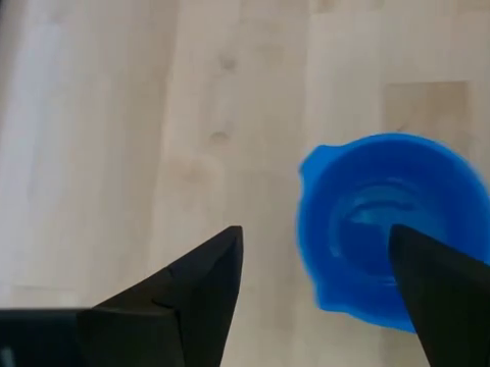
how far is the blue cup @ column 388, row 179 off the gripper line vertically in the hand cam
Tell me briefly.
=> 0.1 centimetres up in the wrist view.
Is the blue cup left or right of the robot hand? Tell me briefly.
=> The blue cup? right.
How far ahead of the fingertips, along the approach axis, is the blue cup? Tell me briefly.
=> Approximately 6.3 centimetres.
